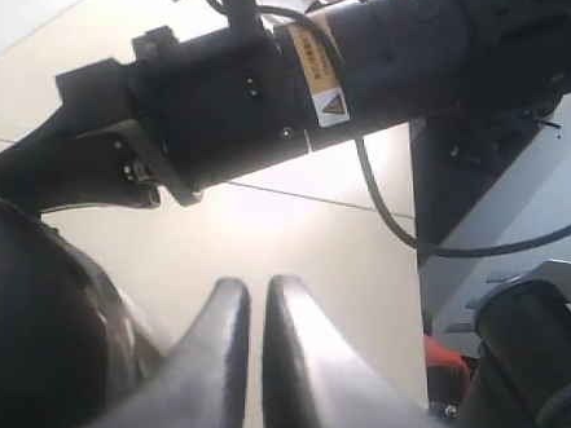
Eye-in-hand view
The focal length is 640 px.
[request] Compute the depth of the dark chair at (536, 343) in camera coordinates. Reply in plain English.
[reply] Around 16.0 in.
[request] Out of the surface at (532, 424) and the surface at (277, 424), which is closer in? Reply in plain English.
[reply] Closer: the surface at (277, 424)
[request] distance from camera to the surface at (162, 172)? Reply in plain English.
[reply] That's 10.2 in.
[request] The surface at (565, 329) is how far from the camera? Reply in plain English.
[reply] It's about 15.6 in away.
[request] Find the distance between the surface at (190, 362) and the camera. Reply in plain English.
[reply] I'd estimate 3.3 in.
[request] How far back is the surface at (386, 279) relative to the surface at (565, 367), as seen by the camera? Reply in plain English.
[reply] Just about 11.7 in.
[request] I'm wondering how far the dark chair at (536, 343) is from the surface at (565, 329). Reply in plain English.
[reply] Just about 0.7 in.
